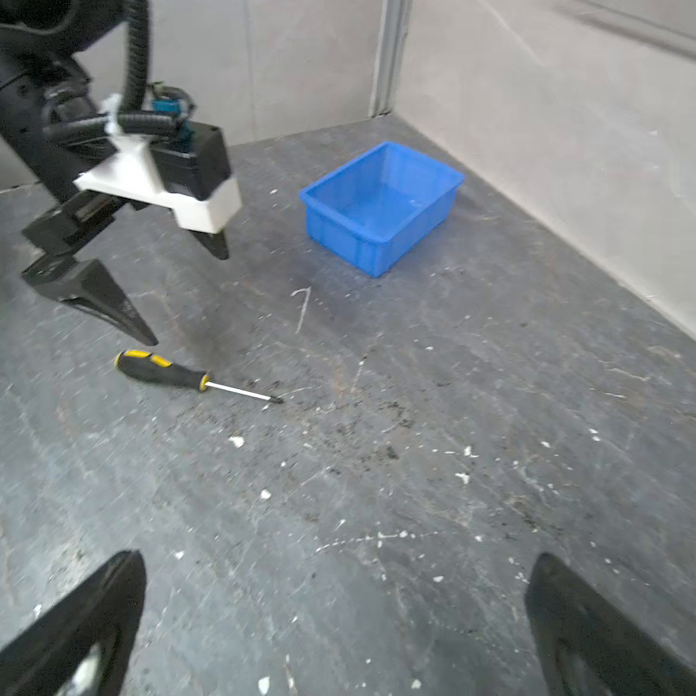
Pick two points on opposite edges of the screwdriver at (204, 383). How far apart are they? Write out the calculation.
Physical size: about 14.7 cm
Opposite edges: (115, 358), (271, 402)
Size in the image = sqrt((271 - 115)^2 + (402 - 358)^2) = 162 px
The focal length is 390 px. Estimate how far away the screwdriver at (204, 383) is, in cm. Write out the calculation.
Distance from the camera = focal length * physical size / size in the image = 390 * 14.7 / 162 = 35.4 cm
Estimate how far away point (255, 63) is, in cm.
66.7
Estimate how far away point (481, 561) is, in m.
0.297
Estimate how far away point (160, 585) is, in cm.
27.5
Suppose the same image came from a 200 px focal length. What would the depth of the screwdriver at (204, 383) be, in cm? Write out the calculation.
Distance from the camera = focal length * physical size / size in the image = 200 * 14.7 / 162 = 18.1 cm
